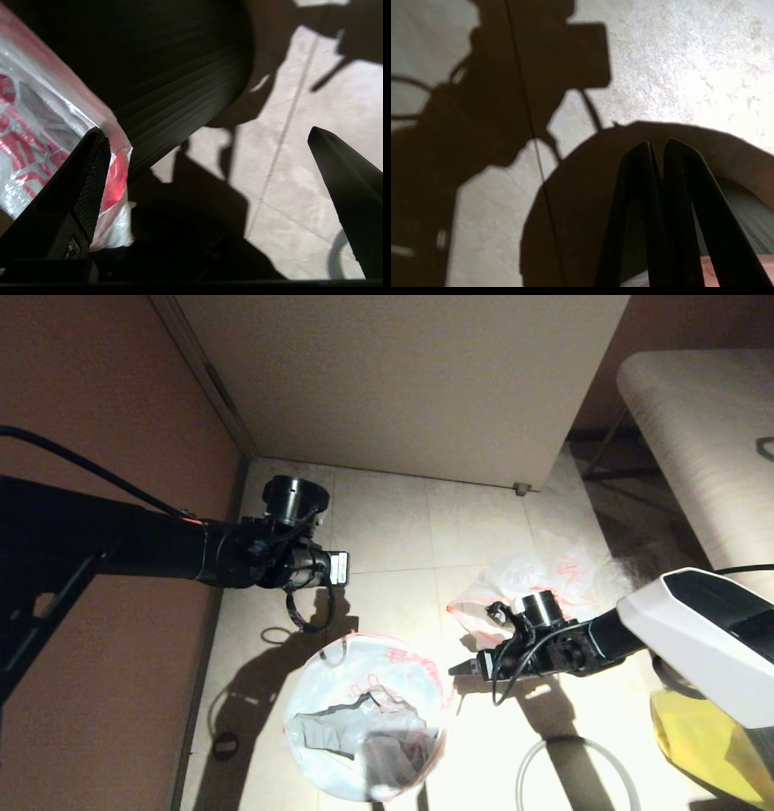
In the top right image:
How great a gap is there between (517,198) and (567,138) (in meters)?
0.085

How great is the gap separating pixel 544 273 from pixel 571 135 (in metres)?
0.160

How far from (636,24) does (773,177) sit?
210 millimetres

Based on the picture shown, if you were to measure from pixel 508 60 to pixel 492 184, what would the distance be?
12.8 cm

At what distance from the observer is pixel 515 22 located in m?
0.477

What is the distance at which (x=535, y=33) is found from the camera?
47.7 cm

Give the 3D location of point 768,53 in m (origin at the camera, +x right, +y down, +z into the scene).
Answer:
(0.179, -0.087, 0.460)

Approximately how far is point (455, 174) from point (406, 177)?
0.174 ft

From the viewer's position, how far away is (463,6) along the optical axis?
47.9 cm

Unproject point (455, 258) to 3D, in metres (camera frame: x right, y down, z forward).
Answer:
(-0.140, 0.127, 0.536)

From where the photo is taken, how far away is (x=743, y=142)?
484mm

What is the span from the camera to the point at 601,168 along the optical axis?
1.636 ft

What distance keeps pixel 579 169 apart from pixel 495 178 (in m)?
0.089

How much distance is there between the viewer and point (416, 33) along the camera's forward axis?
1.604 feet

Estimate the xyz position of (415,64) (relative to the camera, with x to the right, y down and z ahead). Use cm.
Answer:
(-16.3, -7.7, 49.6)

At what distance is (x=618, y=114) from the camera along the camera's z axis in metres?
0.486

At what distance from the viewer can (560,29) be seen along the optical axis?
473 mm

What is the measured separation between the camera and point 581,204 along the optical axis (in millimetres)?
510
